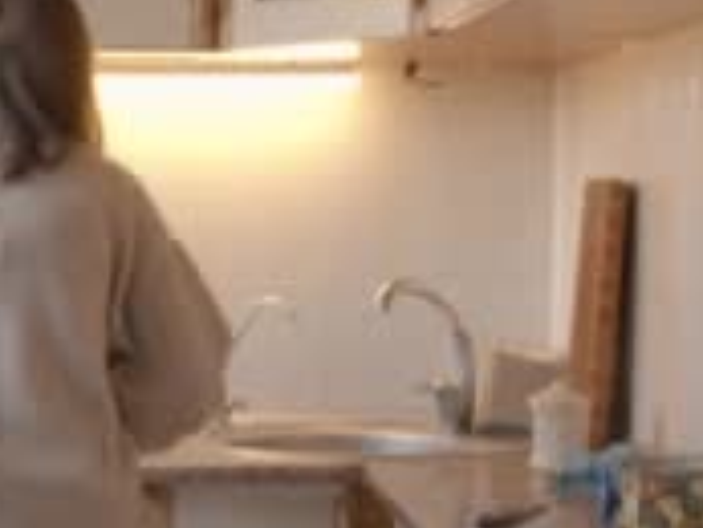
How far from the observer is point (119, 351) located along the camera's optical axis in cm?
244

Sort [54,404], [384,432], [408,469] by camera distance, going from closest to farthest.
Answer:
[54,404] < [408,469] < [384,432]

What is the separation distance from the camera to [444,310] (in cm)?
355

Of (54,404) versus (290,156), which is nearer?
(54,404)

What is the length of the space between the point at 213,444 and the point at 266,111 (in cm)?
65

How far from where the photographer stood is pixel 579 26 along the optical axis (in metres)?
3.03

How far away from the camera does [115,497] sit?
2335 millimetres

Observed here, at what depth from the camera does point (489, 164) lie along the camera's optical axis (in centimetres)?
368

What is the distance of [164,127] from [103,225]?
130 centimetres

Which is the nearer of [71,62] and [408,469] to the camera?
[71,62]

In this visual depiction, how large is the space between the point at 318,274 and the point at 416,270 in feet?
0.54

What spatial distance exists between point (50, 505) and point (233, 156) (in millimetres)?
1450

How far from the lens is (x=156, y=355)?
2439 millimetres

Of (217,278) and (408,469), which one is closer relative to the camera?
(408,469)

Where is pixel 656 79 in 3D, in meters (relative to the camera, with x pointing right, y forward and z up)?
(0.42, 3.08, 0.25)

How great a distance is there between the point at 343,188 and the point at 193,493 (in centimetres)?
78

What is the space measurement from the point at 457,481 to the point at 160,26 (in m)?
0.93

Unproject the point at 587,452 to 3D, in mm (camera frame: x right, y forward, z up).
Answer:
(317, 2978, -259)

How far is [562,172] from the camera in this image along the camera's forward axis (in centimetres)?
363

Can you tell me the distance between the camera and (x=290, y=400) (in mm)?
3658

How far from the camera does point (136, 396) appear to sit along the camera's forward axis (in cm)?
245

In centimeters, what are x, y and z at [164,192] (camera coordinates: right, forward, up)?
(-32, 363, 12)

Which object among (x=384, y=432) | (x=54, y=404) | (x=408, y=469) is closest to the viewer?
(x=54, y=404)
